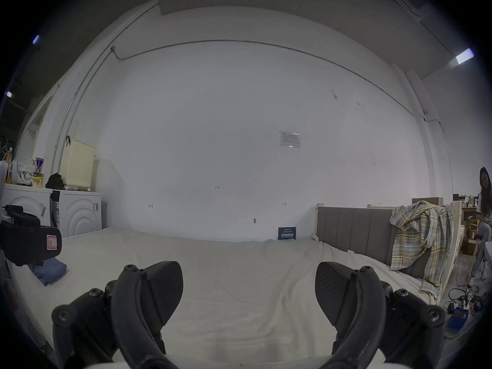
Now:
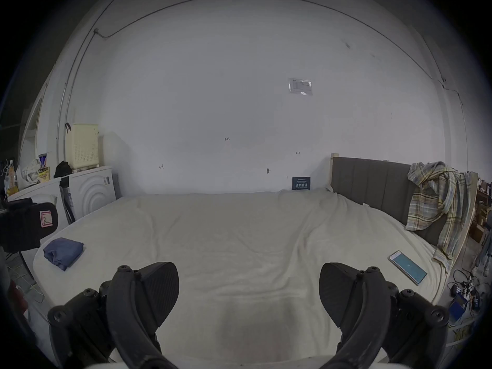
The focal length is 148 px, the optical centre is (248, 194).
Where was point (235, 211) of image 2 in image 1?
[221, 260]
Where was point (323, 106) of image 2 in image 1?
[310, 158]
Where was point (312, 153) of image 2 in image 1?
[298, 204]
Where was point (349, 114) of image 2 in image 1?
[334, 164]
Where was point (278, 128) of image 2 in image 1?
[266, 179]
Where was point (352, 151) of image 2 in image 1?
[337, 199]
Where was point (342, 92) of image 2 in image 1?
[328, 143]
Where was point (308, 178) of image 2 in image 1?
[294, 228]
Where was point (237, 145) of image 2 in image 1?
[226, 194]
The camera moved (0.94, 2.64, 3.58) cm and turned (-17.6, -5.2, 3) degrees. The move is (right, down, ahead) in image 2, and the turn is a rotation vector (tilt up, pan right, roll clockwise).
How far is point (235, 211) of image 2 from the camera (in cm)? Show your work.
Same point in image 1: (221, 260)
Lens distortion: too large to triangulate
Depth ≈ 80.1 cm
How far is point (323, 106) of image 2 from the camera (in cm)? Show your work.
Same point in image 1: (310, 158)
Lens distortion: too large to triangulate
Depth ≈ 112.2 cm
